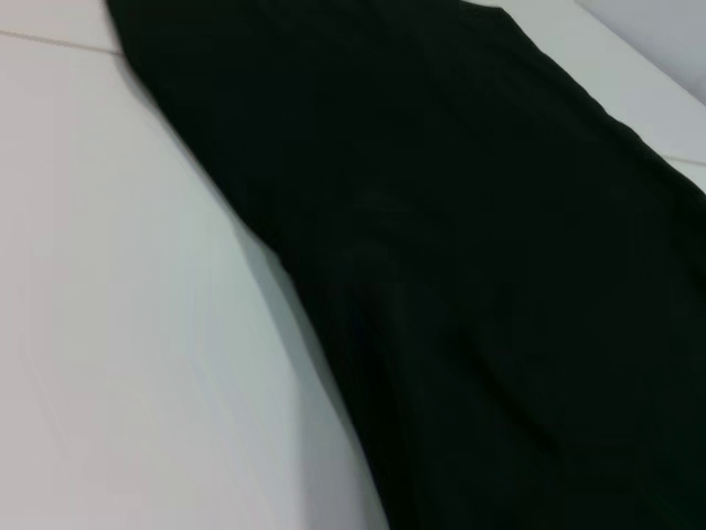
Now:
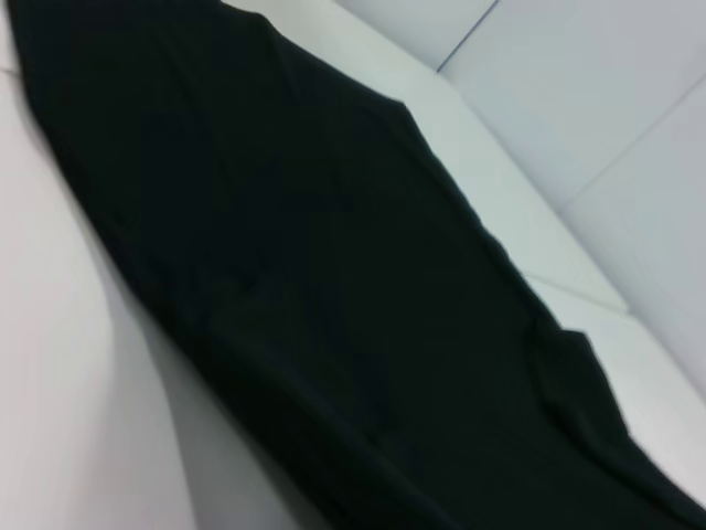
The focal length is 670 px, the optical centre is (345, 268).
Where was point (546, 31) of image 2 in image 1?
out of view
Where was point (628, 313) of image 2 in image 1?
out of view
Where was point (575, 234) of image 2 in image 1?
out of view
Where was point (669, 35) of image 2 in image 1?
out of view
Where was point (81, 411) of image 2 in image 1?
[264, 359]
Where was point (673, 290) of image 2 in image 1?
out of view
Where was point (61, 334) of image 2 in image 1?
[229, 292]
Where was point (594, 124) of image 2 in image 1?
out of view
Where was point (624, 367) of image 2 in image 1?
out of view
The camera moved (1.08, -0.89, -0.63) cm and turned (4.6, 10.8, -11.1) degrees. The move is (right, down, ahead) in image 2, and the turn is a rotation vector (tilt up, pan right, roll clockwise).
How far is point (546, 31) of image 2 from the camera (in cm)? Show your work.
Same point in image 1: out of view, so can't triangulate
Depth ≈ 116.8 cm
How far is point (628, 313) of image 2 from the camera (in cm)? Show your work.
Same point in image 1: out of view, so can't triangulate
Depth ≈ 100.8 cm
